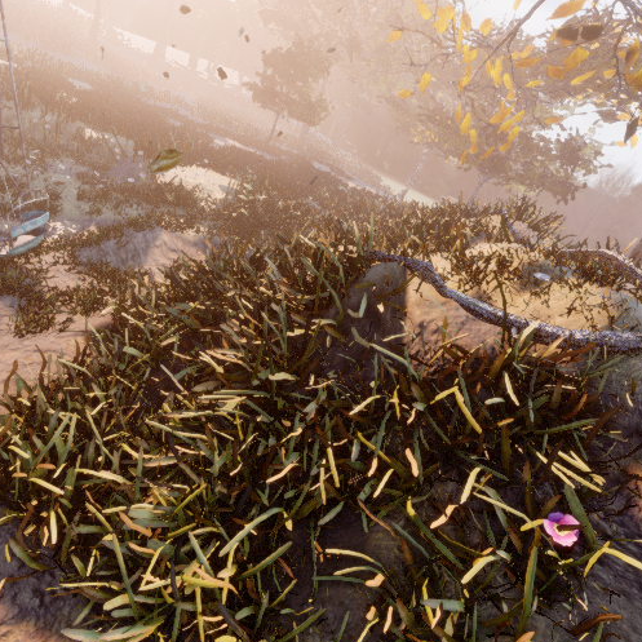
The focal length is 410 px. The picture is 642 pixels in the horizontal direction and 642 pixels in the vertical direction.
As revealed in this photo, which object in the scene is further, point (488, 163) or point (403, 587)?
point (488, 163)

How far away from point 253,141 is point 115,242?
27477 millimetres

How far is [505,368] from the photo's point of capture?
546 cm

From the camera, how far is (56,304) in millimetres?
8993

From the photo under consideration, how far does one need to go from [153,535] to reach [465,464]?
3.60 meters

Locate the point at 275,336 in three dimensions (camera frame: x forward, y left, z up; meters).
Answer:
(6.14, 0.69, -0.21)

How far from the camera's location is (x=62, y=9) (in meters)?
65.7

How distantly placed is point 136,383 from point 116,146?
618 inches

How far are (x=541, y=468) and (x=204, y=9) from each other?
88.8m

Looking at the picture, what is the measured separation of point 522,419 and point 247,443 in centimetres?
330

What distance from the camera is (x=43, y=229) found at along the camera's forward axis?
9421mm

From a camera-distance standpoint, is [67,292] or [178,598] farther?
[67,292]

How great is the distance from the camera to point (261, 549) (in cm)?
437

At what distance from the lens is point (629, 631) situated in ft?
12.8

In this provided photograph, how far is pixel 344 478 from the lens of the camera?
5332 millimetres

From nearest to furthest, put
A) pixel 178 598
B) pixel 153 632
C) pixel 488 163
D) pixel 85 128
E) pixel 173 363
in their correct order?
pixel 178 598 < pixel 153 632 < pixel 173 363 < pixel 85 128 < pixel 488 163

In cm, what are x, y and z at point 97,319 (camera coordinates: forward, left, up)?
(858, 478, 5)

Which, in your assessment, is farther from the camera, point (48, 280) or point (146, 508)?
point (48, 280)

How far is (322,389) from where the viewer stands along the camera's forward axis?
17.8 ft

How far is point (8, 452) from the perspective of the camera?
5520mm

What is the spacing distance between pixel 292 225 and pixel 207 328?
11.0 metres

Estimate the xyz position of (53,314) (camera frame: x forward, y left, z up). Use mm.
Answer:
(8631, 5788, 161)

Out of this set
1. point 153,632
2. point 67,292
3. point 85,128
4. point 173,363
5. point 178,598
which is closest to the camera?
point 178,598
